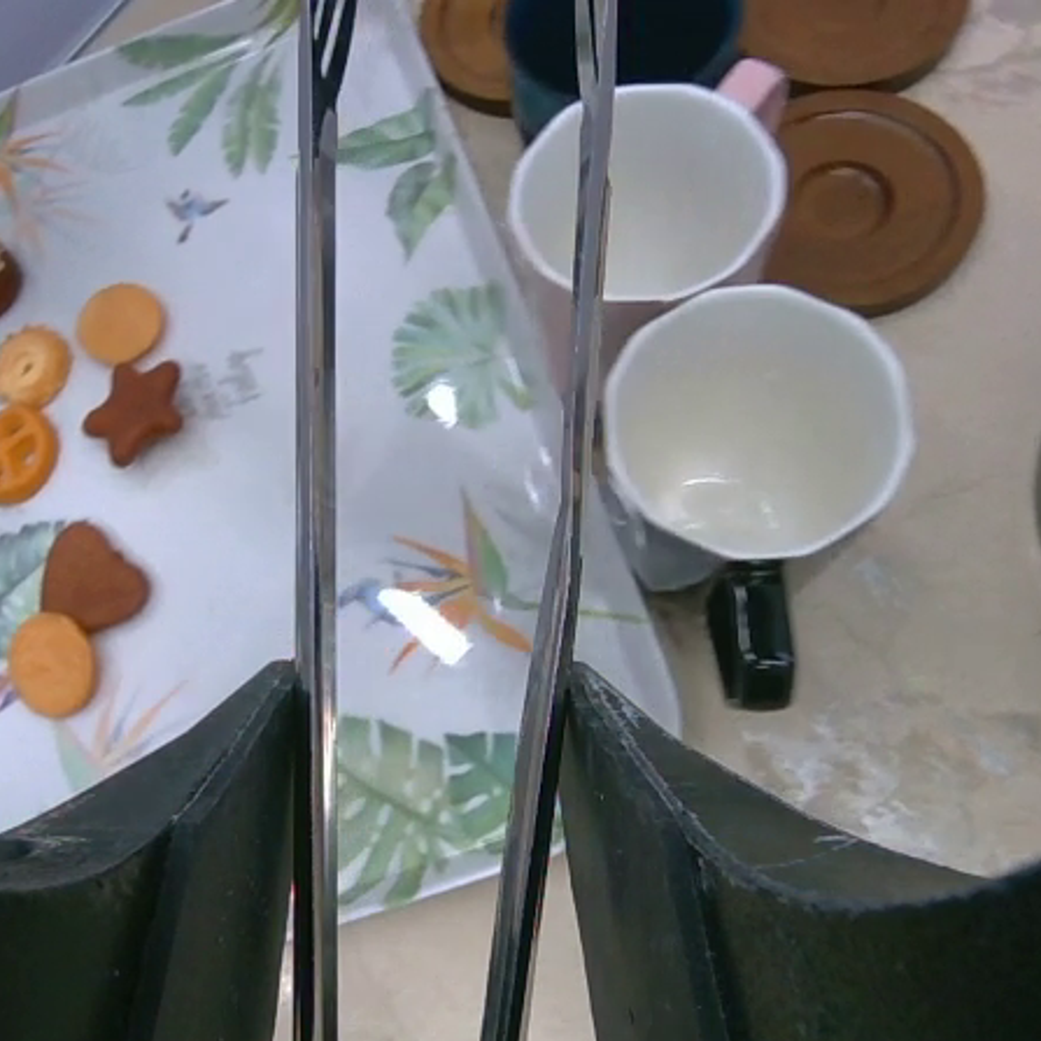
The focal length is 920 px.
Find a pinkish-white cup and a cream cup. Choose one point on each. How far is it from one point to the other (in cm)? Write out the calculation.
Pinkish-white cup: at (643, 199), depth: about 31.1 cm
Cream cup: at (753, 443), depth: about 28.5 cm
Difference in the image plane: about 9.1 cm
Depth difference = 31.1 - 28.5 = 2.6 cm
Straight-line distance = sqrt(difference in the image plane^2 + depth difference^2) = sqrt(9.1^2 + 2.6^2) = 9.5 cm
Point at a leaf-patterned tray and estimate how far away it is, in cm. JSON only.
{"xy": [213, 560], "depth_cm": 38.7}
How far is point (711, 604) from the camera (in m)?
0.285
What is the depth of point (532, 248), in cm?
28.3
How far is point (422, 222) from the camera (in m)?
0.420
